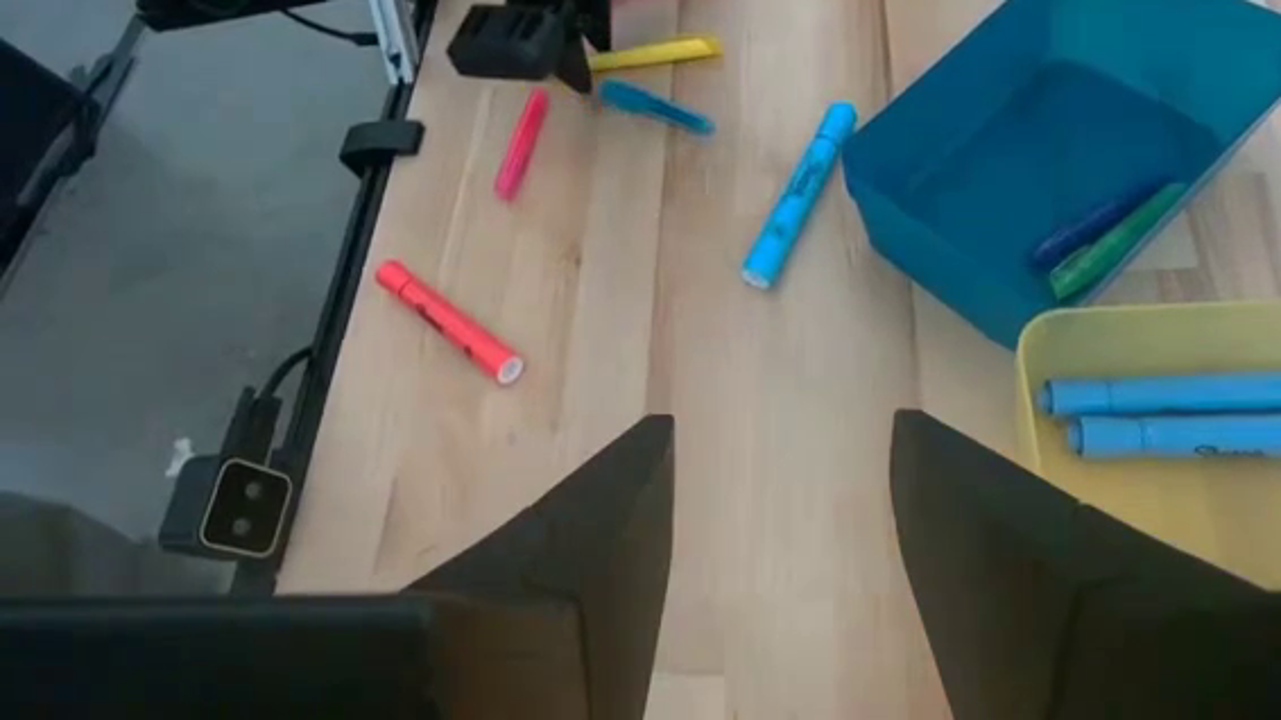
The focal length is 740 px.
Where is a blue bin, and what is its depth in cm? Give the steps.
Pixel: (1087, 132)
Endpoints: (979, 25), (1169, 216)
Size in the image = sqrt((1169 - 979)^2 + (216 - 25)^2) = 269 px
True size: about 13.2 cm
Distance from the camera = focal length * true size / size in the image = 740 * 13.2 / 269 = 36.3 cm
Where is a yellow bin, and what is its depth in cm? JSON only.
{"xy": [1223, 521], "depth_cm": 30.0}
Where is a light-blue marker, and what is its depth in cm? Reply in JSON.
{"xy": [800, 193], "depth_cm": 39.9}
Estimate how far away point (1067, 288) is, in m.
0.349
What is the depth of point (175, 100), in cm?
201.6
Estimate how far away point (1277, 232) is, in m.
0.348
